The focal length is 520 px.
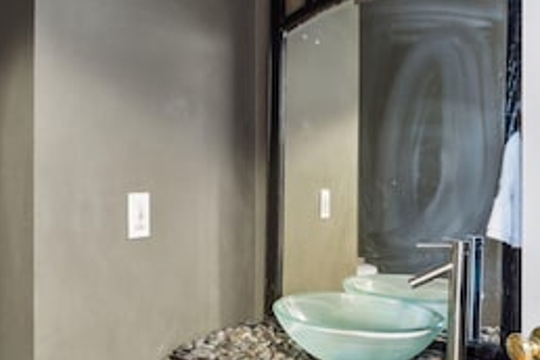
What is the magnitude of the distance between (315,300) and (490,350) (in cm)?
47

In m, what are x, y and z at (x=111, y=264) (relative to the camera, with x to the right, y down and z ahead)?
(-0.43, 0.22, 1.33)

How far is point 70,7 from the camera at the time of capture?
3.92 feet

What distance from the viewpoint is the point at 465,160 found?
5.06 ft

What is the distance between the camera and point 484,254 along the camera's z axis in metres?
1.49

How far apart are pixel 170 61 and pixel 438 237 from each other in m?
0.91

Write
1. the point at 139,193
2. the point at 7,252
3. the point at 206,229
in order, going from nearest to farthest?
the point at 7,252 < the point at 139,193 < the point at 206,229

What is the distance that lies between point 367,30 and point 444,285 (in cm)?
79

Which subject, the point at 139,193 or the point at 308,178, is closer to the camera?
the point at 139,193

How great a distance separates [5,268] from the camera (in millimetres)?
1193

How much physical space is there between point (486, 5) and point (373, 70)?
0.33 m

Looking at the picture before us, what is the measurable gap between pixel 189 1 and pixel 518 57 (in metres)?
0.90

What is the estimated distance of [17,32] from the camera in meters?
1.15

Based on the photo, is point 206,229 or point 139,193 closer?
point 139,193

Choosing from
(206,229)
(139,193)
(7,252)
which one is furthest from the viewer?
(206,229)

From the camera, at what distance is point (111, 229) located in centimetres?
133

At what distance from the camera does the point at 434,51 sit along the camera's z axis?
1.58 metres

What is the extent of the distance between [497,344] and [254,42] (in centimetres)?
117

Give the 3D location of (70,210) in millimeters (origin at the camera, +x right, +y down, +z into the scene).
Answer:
(-494, 74, 1208)

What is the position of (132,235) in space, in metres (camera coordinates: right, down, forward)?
(-0.39, 0.15, 1.40)

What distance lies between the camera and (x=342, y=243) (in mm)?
1748

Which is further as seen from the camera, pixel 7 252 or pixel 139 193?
pixel 139 193

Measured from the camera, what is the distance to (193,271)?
1.62 m
